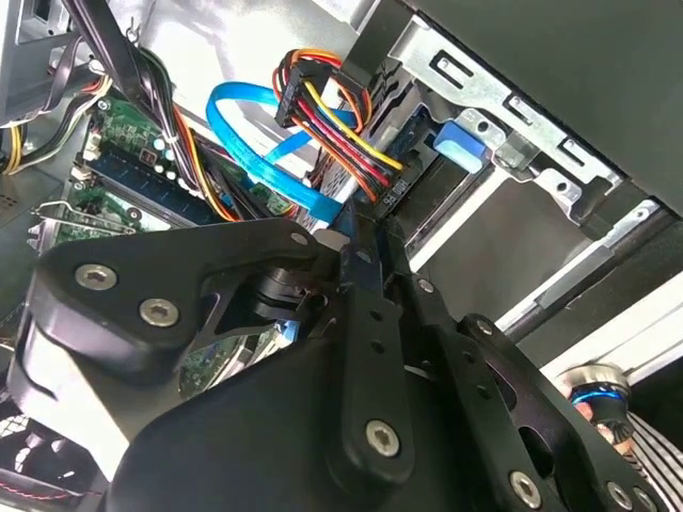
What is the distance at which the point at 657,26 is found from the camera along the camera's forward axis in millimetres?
102

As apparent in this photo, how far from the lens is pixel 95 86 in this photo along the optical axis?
25.9 centimetres

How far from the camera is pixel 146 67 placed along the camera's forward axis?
20.4 cm

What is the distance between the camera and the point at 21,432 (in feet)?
1.018

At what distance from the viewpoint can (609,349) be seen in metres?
0.398

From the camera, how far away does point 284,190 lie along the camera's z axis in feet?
0.530

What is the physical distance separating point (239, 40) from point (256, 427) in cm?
26.8

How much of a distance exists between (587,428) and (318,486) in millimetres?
71

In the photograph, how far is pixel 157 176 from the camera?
0.302 meters

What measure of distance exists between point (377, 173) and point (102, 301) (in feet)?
0.340

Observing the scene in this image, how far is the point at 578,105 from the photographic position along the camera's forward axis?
0.372ft

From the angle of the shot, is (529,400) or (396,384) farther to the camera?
(529,400)

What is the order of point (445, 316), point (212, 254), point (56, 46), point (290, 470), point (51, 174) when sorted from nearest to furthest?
point (290, 470) → point (212, 254) → point (445, 316) → point (56, 46) → point (51, 174)

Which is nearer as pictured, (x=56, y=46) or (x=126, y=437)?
(x=126, y=437)

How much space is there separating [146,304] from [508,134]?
120 mm

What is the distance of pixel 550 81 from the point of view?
0.111 meters

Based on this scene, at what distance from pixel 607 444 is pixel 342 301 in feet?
0.225

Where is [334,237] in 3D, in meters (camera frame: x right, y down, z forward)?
(-0.002, -0.005, 0.131)

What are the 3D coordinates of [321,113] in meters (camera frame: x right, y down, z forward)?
(-0.006, -0.049, 0.148)

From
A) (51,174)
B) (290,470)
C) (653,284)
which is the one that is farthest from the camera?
(51,174)

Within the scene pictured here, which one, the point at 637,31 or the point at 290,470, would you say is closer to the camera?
the point at 290,470

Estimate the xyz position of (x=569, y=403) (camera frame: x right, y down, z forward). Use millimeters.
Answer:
(57, 37, 104)

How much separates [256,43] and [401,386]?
0.260 meters
